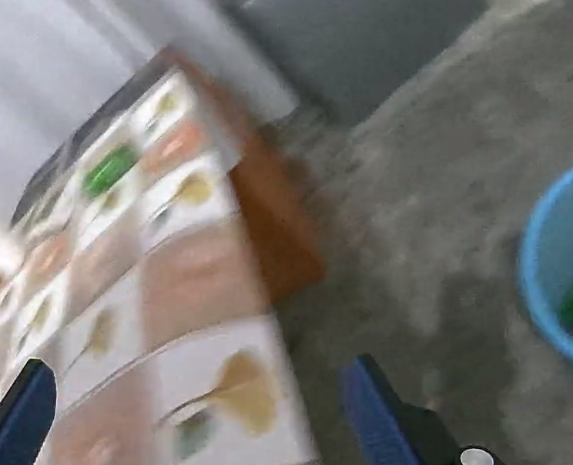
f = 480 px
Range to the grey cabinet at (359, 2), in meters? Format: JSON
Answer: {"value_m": 0.953}
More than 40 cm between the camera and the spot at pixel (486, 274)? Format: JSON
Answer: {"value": true}
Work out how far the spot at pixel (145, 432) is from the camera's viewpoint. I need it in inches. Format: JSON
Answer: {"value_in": 9.2}
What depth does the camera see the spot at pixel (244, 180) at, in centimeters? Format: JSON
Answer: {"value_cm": 70.5}
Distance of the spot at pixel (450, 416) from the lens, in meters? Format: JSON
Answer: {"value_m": 0.593}
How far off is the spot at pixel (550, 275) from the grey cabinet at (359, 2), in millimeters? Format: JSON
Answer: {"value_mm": 743}
